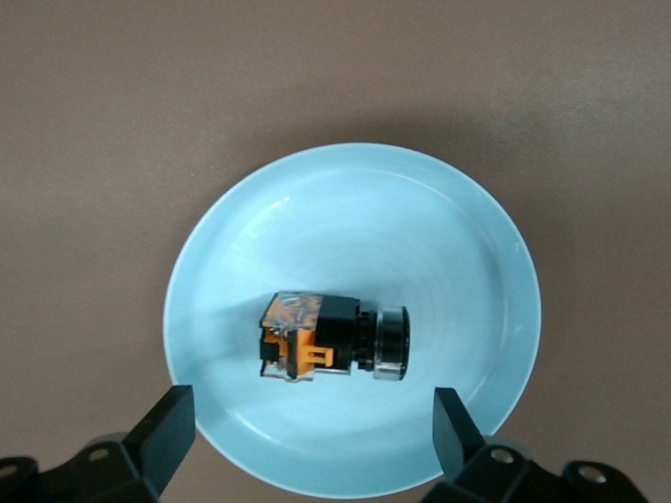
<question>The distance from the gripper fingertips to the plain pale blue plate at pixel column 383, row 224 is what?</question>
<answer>About 92 millimetres straight-line.</answer>
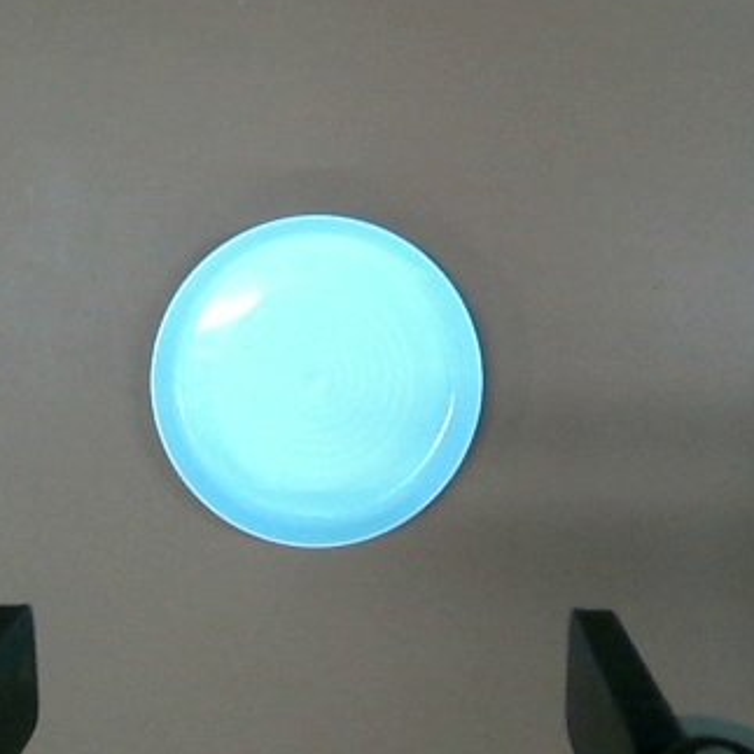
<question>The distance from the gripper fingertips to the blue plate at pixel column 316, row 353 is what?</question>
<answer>About 359 millimetres straight-line.</answer>
